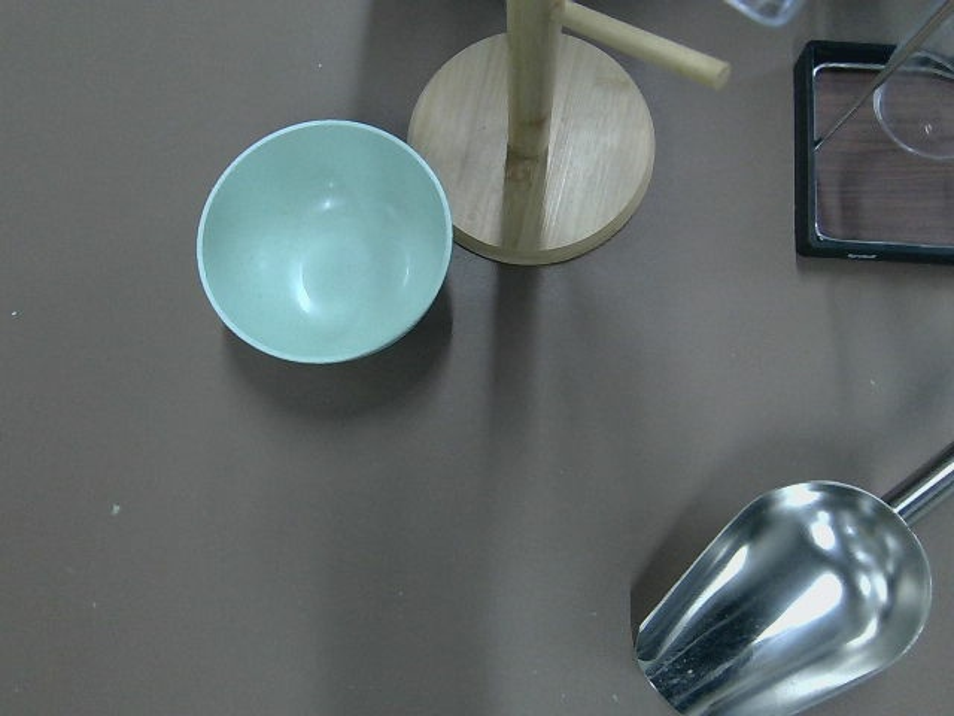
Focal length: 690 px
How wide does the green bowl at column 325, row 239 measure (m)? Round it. 0.13 m, roughly.
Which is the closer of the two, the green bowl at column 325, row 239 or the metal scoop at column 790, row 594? The metal scoop is in front.
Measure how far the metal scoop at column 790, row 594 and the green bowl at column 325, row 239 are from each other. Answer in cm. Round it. Roughly 32 cm.
